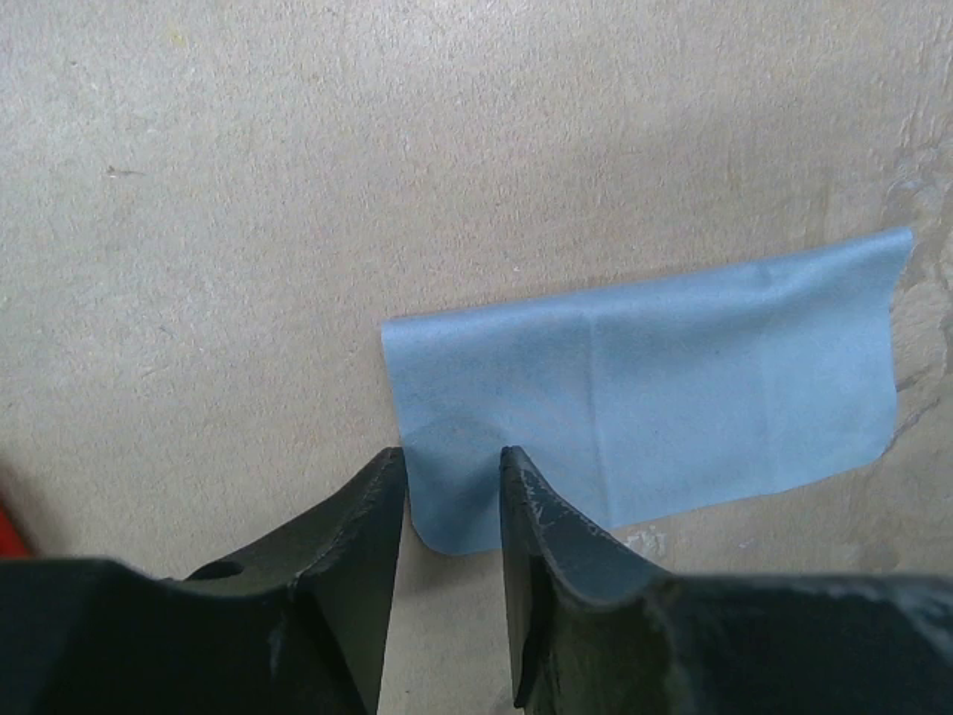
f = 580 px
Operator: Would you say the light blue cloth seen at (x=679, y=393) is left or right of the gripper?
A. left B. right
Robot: B
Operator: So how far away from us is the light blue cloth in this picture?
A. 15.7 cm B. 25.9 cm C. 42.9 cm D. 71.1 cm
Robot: A
